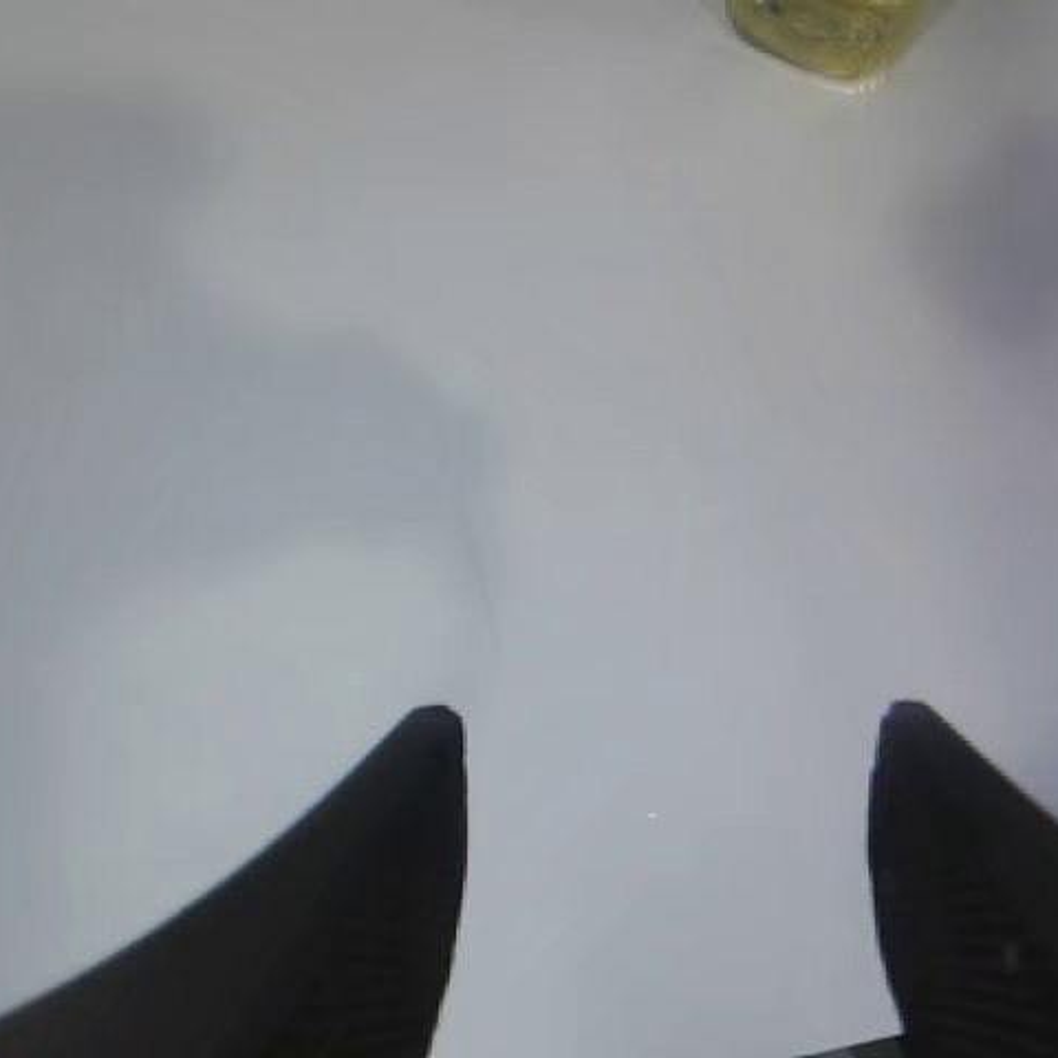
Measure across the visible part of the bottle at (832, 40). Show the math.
Real size ≈ 5.2 cm
Edge pixels: (748, 40), (911, 40)
Size in the image = 911 - 748 = 163 px
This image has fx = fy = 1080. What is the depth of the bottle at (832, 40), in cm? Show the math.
Distance from the camera = focal length * real size / size in the image = 1080 * 5.2 / 163 = 34.5 cm
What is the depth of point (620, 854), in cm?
34.2
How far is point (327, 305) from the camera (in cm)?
35.1
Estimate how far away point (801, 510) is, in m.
0.350
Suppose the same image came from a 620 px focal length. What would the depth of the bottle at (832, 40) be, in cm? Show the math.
Distance from the camera = focal length * real size / size in the image = 620 * 5.2 / 163 = 19.8 cm
